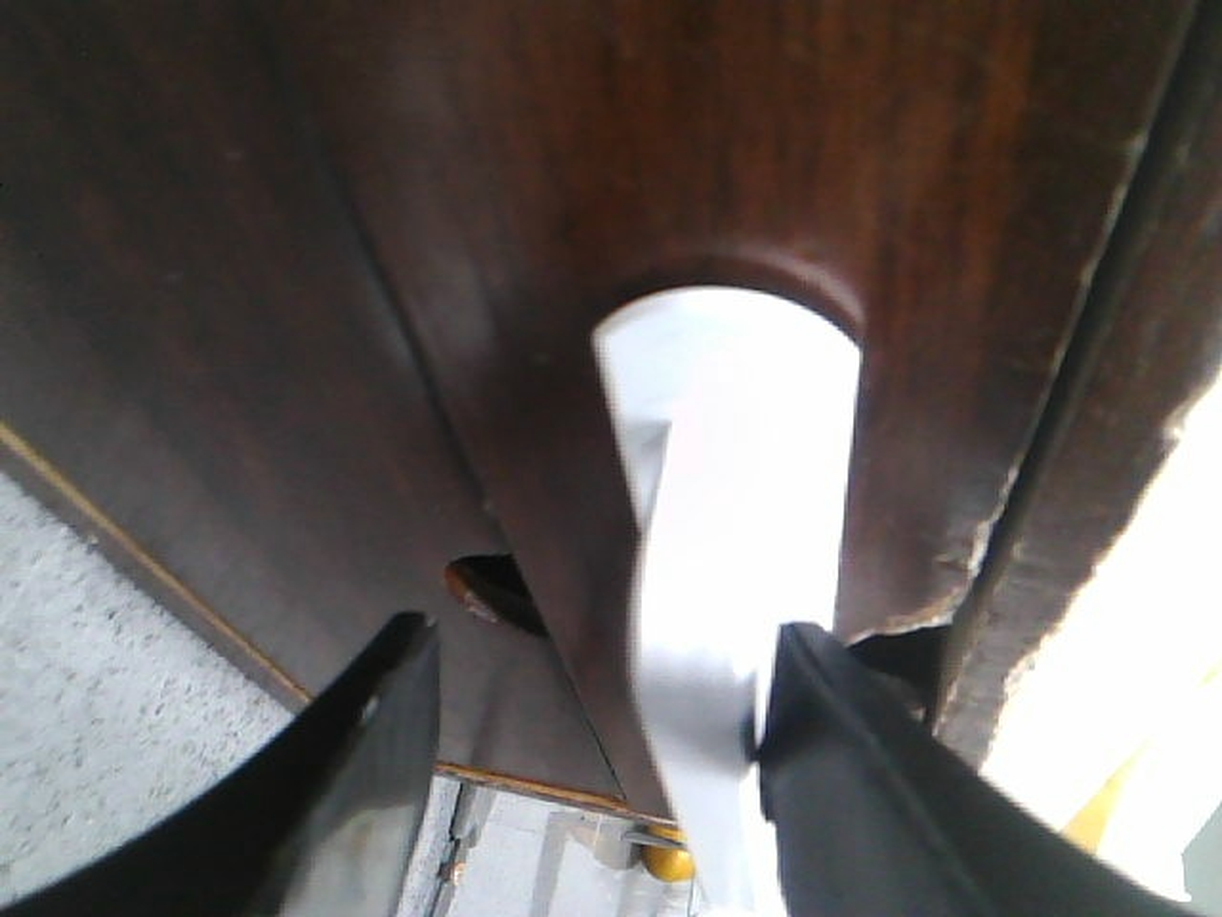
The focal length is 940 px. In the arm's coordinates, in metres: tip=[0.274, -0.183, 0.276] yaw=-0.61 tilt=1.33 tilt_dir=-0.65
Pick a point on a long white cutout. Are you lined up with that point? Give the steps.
Long white cutout: pixel (728, 381)
Going straight down, the gripper lands at: (608, 688)
Error right in the picture ≈ 0.014 m
Error up in the picture ≈ 0.037 m
Picture right, in the arm's axes = (cos(yaw), sin(yaw)) = (cos(-0.61), sin(-0.61)) = (0.820, -0.573)
Picture up, in the arm's axes = (-sin(yaw), cos(yaw)) = (0.573, 0.820)
Move = error right × picture right + error up × picture up = 0.014 × (0.820, -0.573) + 0.037 × (0.573, 0.820) = (0.033, 0.022) m
New position = tip + move = (0.274, -0.183) + (0.033, 0.022) = (0.307, -0.161) m
Length of the move = √(0.033² + 0.022²) = 0.040 m
Lined up (within 0.02 m)? 0.040 ≥ 0.02, so no
